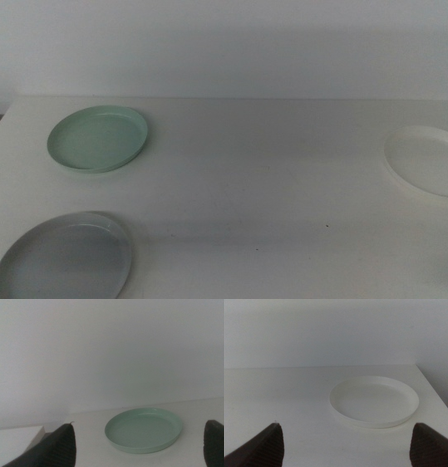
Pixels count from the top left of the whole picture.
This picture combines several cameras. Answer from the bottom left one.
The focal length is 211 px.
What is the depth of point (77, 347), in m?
0.605
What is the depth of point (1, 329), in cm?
58.0
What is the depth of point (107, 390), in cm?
65.5
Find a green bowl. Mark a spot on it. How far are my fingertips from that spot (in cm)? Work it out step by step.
Where the fingertips would meet: pixel (140, 438), depth: about 11.9 cm
Green bowl: pixel (144, 429), depth: about 53.3 cm
Forward = object depth - fingertip depth = 53.3 - 11.9 = 41.4 cm
Right of the fingertips: about 2.4 cm
Down from the fingertips: about 8.6 cm
Total distance = sqrt(forward^2 + right^2 + down^2) = sqrt(41.4^2 + 2.4^2 + 8.6^2) = 42.4 cm
